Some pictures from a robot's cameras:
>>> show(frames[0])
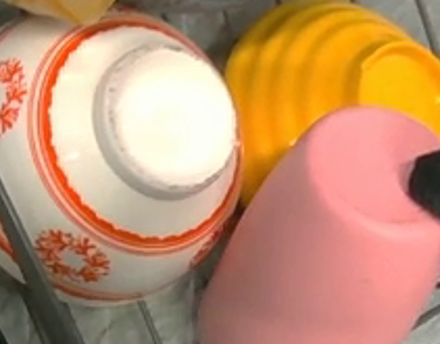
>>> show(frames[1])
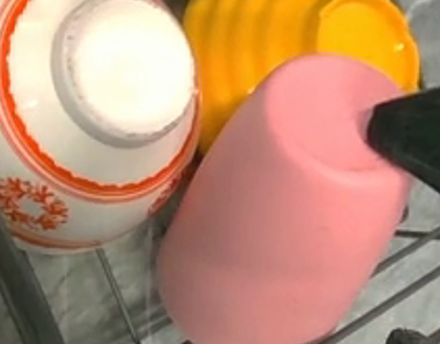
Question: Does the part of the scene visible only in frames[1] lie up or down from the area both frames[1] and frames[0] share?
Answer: down

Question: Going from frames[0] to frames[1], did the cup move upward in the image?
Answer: yes

